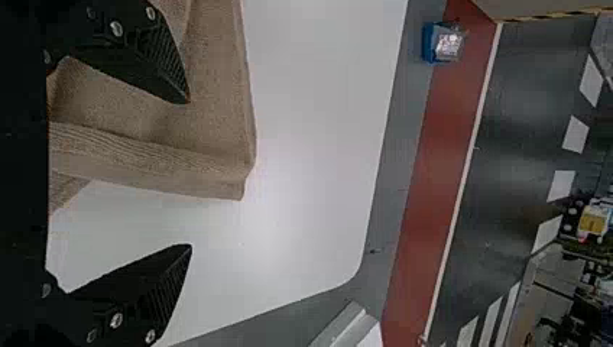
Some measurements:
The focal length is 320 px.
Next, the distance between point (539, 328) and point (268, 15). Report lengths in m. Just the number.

8.47

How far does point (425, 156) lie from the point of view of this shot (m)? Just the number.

2.19

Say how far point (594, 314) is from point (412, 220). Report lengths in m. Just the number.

7.41

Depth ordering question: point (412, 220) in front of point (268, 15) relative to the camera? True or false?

false

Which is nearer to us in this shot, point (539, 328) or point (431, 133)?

point (431, 133)

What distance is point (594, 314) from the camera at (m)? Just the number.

6.67

